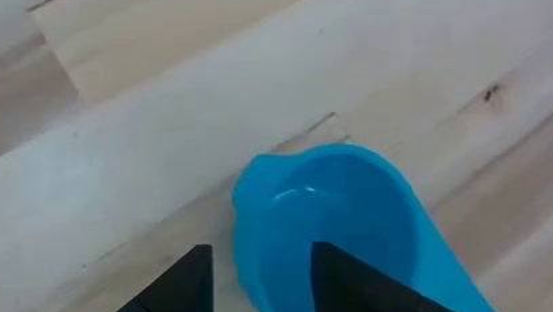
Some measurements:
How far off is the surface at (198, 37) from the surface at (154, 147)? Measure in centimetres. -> I'd say 4.5 cm.
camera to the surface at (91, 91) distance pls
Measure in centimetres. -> Roughly 14.0 cm from the viewpoint.
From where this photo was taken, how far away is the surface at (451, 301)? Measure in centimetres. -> It's about 14.5 cm away.
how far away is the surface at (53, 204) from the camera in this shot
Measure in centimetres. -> Around 12.8 cm.
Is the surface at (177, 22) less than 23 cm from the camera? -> yes
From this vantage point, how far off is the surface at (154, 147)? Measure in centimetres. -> 14.4 cm.
